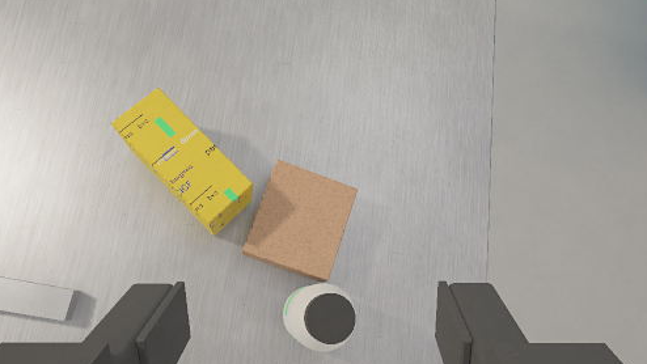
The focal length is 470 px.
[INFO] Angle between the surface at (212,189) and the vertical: 90°
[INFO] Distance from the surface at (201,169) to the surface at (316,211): 9.1cm
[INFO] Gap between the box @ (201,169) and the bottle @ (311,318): 7.5cm
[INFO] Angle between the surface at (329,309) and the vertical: 90°
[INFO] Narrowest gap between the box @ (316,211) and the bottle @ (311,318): 0.4cm
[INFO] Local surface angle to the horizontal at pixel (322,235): 0°
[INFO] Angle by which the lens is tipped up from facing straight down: 17°
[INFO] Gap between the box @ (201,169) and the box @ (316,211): 0.8cm
